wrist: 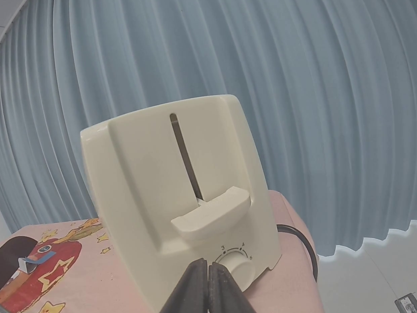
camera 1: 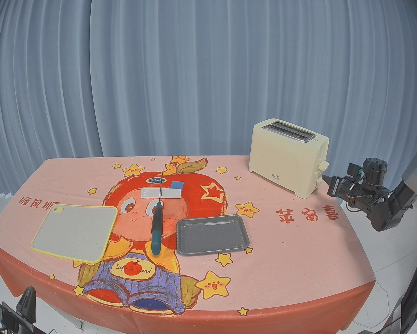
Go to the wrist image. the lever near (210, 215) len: 4.5 centimetres
